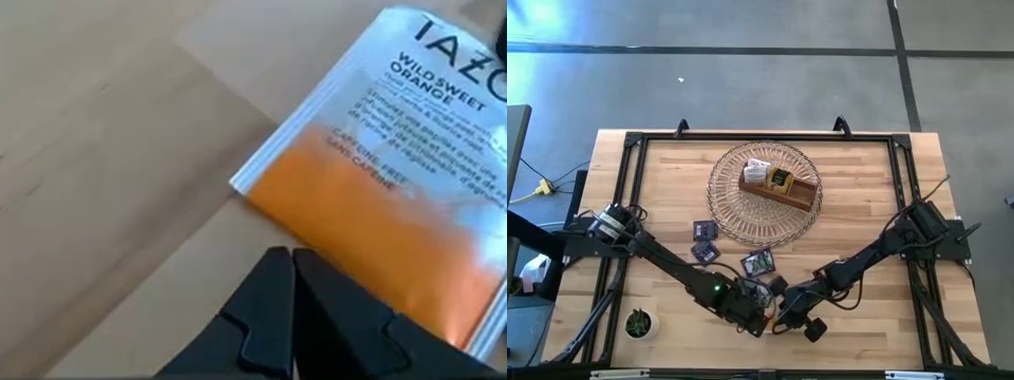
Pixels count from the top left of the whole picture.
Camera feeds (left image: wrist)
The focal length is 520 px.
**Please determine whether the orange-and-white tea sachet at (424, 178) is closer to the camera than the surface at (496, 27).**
Yes.

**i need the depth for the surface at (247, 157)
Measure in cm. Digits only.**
11.5

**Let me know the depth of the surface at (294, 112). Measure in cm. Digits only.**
12.0

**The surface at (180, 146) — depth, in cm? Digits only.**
11.5

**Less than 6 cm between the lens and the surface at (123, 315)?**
No.

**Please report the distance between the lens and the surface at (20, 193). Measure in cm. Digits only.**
10.6

